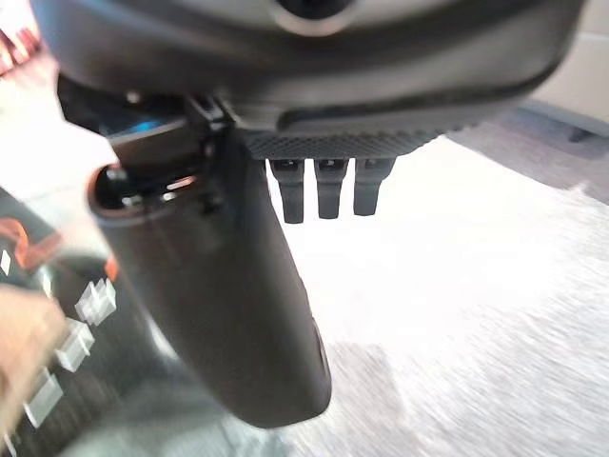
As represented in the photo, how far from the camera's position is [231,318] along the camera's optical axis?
0.235 feet

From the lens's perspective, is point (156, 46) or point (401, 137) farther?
point (401, 137)

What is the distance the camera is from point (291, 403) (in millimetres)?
93

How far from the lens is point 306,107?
5.2cm

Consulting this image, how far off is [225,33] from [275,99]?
0.040 feet

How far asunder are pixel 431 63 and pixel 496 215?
0.650 m

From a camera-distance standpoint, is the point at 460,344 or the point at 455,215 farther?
the point at 455,215

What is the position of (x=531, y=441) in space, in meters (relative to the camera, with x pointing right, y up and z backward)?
(0.287, -0.259, -0.353)

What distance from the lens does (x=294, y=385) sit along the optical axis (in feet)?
0.294

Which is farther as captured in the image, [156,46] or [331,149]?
[331,149]

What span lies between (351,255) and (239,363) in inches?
22.18

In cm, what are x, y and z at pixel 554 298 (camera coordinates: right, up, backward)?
(39.6, -10.0, -44.9)

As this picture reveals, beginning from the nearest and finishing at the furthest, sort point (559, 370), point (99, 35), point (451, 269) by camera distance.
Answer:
1. point (99, 35)
2. point (559, 370)
3. point (451, 269)

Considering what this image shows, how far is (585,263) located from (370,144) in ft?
1.982

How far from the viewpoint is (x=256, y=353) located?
0.258 ft

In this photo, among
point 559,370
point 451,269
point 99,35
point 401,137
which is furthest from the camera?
point 451,269

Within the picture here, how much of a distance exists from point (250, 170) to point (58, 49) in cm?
3.7

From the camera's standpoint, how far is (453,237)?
0.576 meters

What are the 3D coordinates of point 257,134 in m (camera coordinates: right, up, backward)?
(-0.010, 0.022, -0.064)

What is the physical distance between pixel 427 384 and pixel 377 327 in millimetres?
113

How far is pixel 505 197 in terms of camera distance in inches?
23.66

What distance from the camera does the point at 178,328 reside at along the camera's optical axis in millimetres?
71

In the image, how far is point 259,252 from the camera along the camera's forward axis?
7.0 centimetres
